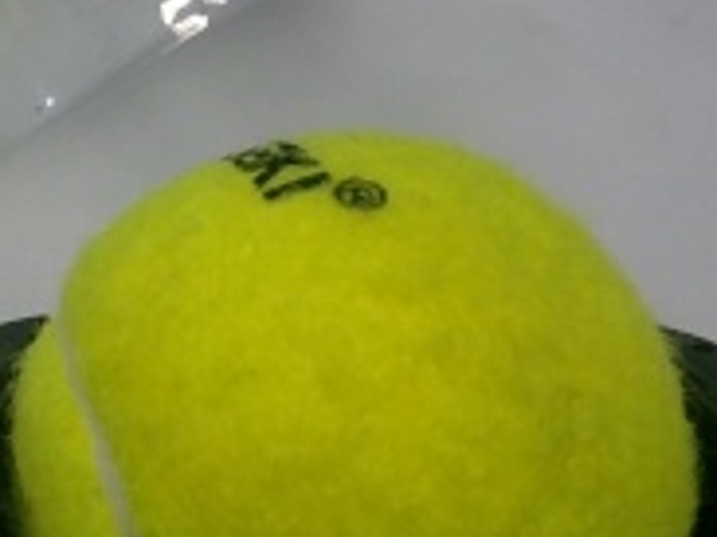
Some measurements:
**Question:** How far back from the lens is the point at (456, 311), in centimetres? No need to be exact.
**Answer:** 6 cm

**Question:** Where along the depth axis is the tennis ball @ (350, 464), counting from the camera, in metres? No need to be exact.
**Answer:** 0.06 m

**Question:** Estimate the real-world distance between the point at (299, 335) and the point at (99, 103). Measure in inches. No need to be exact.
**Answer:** 6 in

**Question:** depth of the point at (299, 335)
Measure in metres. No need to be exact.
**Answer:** 0.06 m

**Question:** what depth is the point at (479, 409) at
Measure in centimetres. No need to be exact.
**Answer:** 6 cm

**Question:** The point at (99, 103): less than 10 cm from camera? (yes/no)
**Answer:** No

